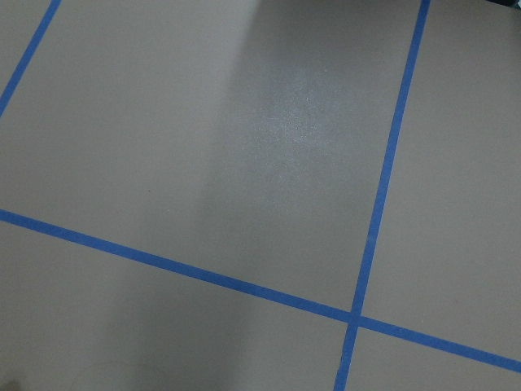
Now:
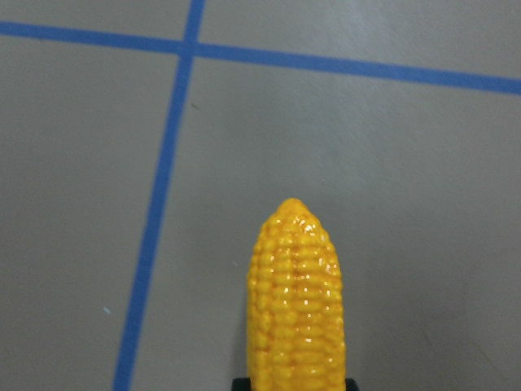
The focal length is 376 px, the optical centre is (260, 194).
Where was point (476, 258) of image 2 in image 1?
[93, 378]
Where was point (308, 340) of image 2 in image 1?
out of view
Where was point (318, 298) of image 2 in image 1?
out of view
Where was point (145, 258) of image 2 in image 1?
out of view
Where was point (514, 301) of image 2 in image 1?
out of view
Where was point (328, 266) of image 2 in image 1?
out of view
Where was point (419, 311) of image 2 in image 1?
out of view
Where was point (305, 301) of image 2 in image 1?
out of view
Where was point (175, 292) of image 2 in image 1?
out of view
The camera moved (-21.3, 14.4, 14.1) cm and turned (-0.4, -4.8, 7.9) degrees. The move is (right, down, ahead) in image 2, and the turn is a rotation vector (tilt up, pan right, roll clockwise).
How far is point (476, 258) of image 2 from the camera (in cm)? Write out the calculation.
In image 1: (93, 378)
Lens distortion: small
Without the rotation = (93, 378) rotated by (0.4, 4.8, -7.9) degrees = (155, 388)
Parallax in x = 155 - 476 = -321 px
Pixels from centre = 155 - 260 = -105 px
Depth = (focal length × move right - pixels from centre × move ahead) / parallax = (376 × (-21.3) - (-105) × 14.1) / (-321) = (-8008.8 - (-1480.5)) / (-321) = -6528.3 / (-321) = 20.3 cm
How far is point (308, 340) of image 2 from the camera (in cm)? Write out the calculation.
In image 1: out of view, so can't triangulate
Estimated depth ≈ 12.8 cm
